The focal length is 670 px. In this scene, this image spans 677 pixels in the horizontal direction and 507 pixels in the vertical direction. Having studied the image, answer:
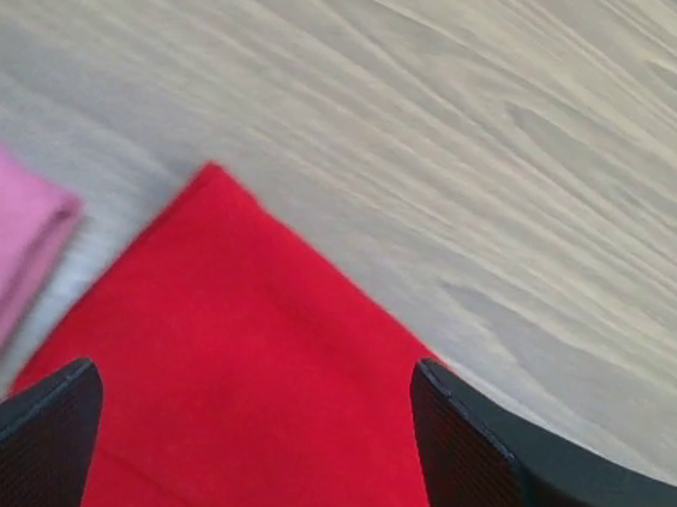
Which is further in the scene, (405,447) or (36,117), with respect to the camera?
(405,447)

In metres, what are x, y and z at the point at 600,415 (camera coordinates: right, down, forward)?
(0.126, 0.079, 0.331)

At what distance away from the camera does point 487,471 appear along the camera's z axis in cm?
9.7

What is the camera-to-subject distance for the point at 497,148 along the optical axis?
32.9 cm

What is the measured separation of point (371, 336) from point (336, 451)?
0.051m

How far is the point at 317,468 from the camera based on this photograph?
0.904 ft

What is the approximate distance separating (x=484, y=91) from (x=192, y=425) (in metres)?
0.205

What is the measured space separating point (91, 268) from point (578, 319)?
227 millimetres

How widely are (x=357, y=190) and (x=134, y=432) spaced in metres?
0.139

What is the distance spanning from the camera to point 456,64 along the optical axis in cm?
32.7

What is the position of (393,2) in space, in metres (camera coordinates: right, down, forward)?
(0.025, -0.115, 0.318)

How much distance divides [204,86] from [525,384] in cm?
19.8

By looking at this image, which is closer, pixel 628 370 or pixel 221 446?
pixel 221 446

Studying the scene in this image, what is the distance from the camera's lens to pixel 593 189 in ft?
1.136

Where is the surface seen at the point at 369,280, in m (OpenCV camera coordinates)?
(0.013, 0.012, 0.296)

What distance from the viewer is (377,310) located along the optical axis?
294mm

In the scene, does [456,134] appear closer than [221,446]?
No

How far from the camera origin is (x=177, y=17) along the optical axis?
11.03 inches

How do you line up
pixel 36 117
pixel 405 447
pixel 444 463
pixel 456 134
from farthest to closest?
pixel 456 134 → pixel 405 447 → pixel 36 117 → pixel 444 463

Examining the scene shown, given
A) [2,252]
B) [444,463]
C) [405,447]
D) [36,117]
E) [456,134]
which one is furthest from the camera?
[456,134]

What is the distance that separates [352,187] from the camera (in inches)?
11.76

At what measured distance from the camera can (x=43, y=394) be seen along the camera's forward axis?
114mm

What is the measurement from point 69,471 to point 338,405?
0.558 feet
